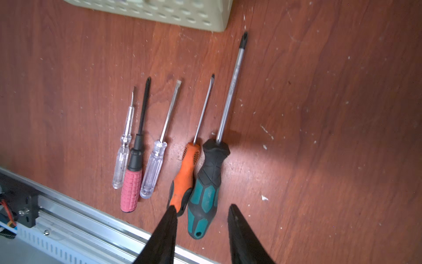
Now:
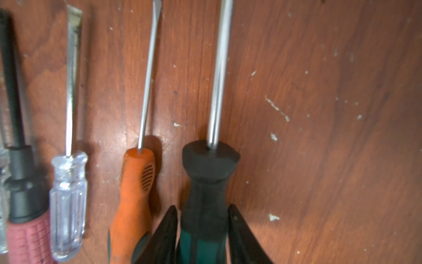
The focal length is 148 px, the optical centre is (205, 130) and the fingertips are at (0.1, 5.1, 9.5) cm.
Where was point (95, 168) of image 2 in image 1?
[168, 151]
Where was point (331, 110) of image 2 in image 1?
[297, 136]
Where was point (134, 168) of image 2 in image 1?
[191, 151]
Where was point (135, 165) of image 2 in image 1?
[191, 149]
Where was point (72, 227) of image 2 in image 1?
[153, 179]
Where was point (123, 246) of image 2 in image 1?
[180, 189]
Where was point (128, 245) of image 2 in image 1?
[182, 189]
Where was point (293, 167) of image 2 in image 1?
[276, 167]
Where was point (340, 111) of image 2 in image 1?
[303, 137]
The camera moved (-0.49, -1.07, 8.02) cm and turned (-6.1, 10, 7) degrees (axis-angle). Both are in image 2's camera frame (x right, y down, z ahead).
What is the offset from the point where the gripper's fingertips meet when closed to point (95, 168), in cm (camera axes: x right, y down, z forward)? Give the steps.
In image 1: (168, 151)
Lens distortion: small
With the camera's turn undone = (168, 151) rotated by (6.1, -10, -7) degrees = (142, 142)
Parallax in x = 142 - 95 = 47 px
Pixels from centre = 142 - 205 = -63 px
Depth = (focal length × move right - pixels from centre × move ahead) / parallax = (148 × (-0.49) - (-63) × 8.02) / 47 = (-72.52 - (-505.26)) / 47 = 432.74 / 47 = 9.2 cm
Right of the camera ≈ -6.8 cm
Down from the camera ≈ 2.2 cm
Offset = (right, down, depth) - fingertips = (-6.8, 2.2, 9.2) - (0.1, 5.1, 9.5) = (-6.9, -2.9, -0.3) cm
Between the fingers? no
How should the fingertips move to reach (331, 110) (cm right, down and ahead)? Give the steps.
In image 1: (297, 136)
Lens distortion: small
With the camera's turn undone = (297, 136) rotated by (6.1, -10, -7) degrees = (264, 112)
Parallax in x = 264 - 331 = -67 px
Pixels from centre = 264 - 205 = 59 px
Depth = (focal length × move right - pixels from centre × move ahead) / parallax = (148 × (-0.49) - 59 × 8.02) / (-67) = (-72.52 - 473.18) / (-67) = -545.7 / (-67) = 8.1 cm
Right of the camera = (x - centre x) × depth / focal length = (331 - 205) × 8.1 / 148 = 6.9 cm
Down from the camera = (y - centre y) × depth / focal length = (110 - 130) × 8.1 / 148 = -1.1 cm
Offset = (right, down, depth) - fingertips = (6.9, -1.1, 8.1) - (0.1, 5.1, 9.5) = (6.8, -6.2, -1.4) cm
Between the fingers? no
